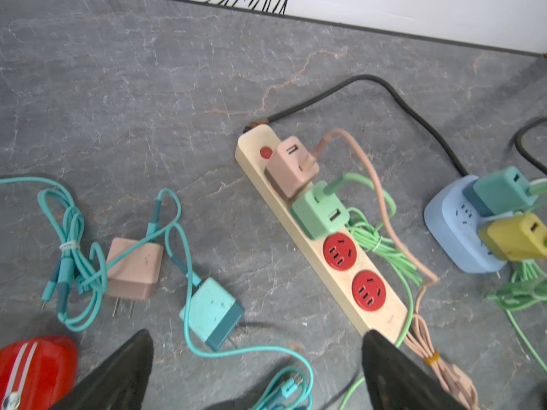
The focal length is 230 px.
Question: Between the green plug at (x=319, y=211) and the teal charger at (x=496, y=194), which sits closer to the robot's fingertips?
1) the green plug
2) the teal charger
Answer: 1) the green plug

Question: Horizontally, is the wooden power strip at (x=387, y=319) to the left or right of the gripper in the frame?
1) right
2) left
Answer: 1) right

Question: Relative to the photo, should the wooden power strip at (x=387, y=319) be pushed down or up so it arrives at the green plug at (x=319, y=211)?
1) up
2) down
Answer: 1) up

